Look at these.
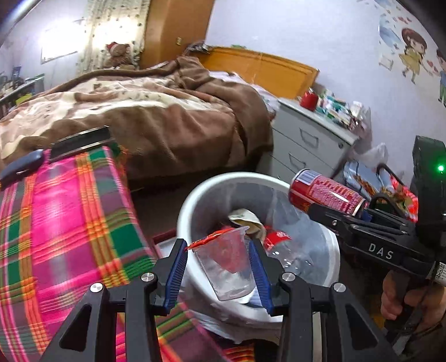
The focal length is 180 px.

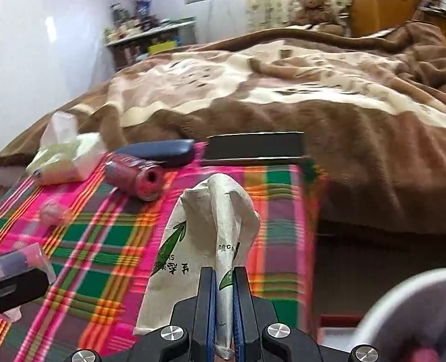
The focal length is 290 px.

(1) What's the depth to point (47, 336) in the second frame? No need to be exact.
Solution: 21 centimetres, roughly.
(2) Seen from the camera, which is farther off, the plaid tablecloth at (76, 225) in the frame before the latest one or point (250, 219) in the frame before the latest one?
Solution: It would be point (250, 219) in the frame before the latest one.
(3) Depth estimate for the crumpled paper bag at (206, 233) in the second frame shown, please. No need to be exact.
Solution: Maybe 14 centimetres.
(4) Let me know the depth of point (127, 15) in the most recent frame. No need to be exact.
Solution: I'd estimate 227 centimetres.
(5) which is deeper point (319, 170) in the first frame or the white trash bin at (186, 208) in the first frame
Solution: Point (319, 170) in the first frame, by depth.
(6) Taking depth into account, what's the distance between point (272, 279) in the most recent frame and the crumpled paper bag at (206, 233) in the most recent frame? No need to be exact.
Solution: It comes to 13 centimetres.
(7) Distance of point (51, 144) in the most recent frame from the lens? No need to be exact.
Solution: It's 46 centimetres away.
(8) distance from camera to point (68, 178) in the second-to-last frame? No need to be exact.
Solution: Around 22 centimetres.
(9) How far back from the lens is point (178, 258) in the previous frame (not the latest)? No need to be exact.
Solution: Roughly 9 centimetres from the viewpoint.
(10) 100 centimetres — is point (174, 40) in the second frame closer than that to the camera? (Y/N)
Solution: N.
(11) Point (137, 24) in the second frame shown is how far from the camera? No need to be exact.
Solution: Point (137, 24) in the second frame shown sits about 223 centimetres away.
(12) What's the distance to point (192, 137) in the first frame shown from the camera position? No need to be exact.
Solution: The camera is 62 centimetres from point (192, 137) in the first frame shown.
